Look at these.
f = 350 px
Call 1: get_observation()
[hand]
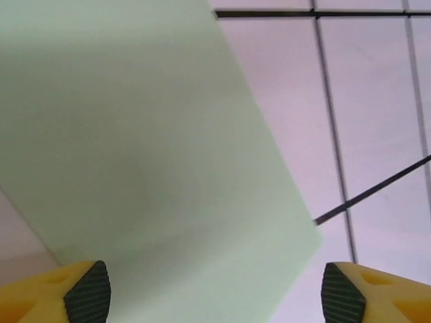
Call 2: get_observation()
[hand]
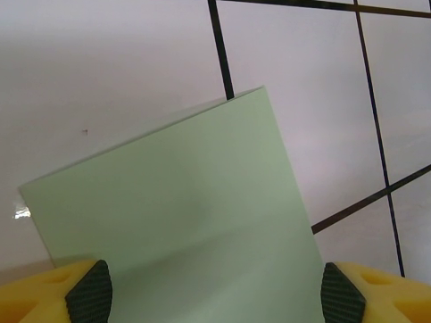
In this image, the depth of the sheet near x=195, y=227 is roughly 4.7 inches.
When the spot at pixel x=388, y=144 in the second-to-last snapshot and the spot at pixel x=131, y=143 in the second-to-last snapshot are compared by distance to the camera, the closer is the spot at pixel x=131, y=143 in the second-to-last snapshot.
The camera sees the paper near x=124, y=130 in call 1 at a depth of 4.5 inches.
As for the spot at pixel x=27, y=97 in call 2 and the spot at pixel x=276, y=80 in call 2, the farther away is the spot at pixel x=276, y=80 in call 2.
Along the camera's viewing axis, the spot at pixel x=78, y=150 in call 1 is 4.2 inches out.
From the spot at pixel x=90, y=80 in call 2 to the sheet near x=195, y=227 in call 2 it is 2.2 inches.
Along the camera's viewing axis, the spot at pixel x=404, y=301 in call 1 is 2.8 inches out.
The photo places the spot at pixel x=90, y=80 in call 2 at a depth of 3.9 inches.
